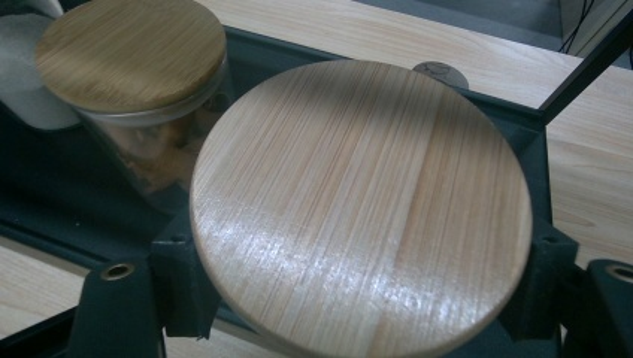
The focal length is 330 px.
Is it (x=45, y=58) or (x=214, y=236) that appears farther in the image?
(x=45, y=58)

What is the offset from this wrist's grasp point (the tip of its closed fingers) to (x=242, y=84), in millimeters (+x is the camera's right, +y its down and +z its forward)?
(-62, -78, 125)

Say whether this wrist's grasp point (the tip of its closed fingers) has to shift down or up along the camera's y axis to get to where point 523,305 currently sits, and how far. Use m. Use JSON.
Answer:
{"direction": "down", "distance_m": 0.021}

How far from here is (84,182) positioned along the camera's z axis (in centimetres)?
18.8

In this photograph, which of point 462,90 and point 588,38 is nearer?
point 462,90

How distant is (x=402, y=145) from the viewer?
64 mm

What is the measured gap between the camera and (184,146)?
0.464 ft

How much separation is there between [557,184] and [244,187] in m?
0.25

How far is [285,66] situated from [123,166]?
0.14 meters

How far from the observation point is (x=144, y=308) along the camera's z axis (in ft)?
0.20

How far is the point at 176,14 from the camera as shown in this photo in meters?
0.13

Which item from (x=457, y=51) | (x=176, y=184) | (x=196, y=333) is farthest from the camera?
(x=457, y=51)

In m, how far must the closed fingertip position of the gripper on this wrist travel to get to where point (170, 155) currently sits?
0.08

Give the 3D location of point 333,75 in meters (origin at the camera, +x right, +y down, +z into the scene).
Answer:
(0.004, -0.024, 0.073)

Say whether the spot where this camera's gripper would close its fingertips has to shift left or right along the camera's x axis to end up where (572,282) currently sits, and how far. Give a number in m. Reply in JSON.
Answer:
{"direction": "right", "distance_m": 0.049}

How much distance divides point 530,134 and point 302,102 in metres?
0.23

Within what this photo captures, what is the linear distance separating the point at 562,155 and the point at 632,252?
0.247ft

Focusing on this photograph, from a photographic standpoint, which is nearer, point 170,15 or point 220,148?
point 220,148

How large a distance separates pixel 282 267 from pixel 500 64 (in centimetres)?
31.6

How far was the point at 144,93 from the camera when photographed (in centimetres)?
11.0

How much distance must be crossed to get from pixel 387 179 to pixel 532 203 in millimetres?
188

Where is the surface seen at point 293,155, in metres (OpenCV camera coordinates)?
(-0.004, -0.005, 0.062)

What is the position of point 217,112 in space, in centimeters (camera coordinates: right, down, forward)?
(-4.3, -2.9, 14.1)

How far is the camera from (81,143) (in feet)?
0.66

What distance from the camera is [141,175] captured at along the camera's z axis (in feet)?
0.50

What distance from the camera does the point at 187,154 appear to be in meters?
0.15

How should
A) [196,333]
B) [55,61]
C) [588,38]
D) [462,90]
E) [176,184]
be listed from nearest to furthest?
[196,333], [55,61], [176,184], [462,90], [588,38]
